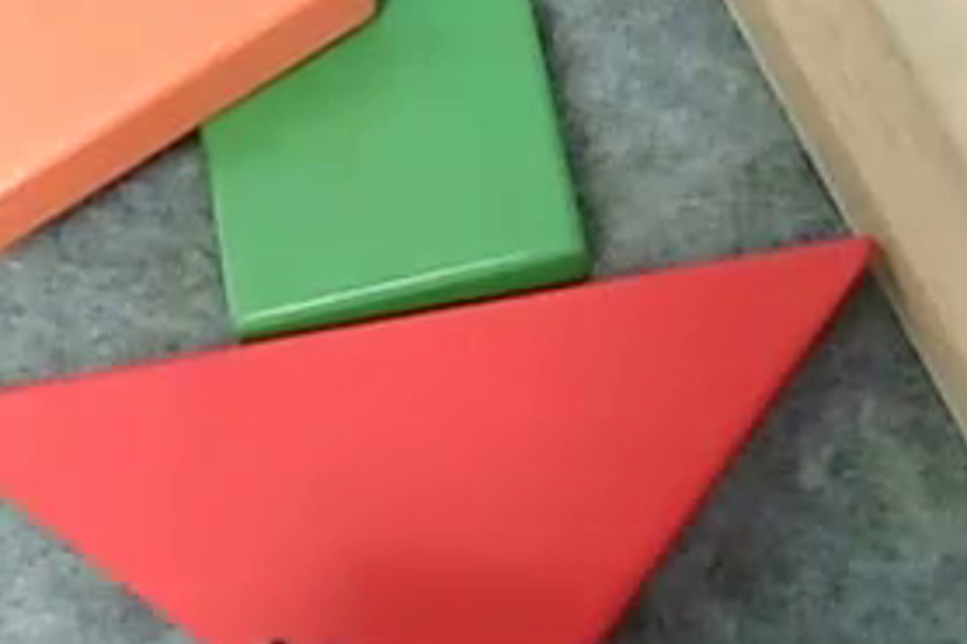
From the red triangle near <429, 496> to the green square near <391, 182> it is 3 centimetres.
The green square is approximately 4 centimetres in width.
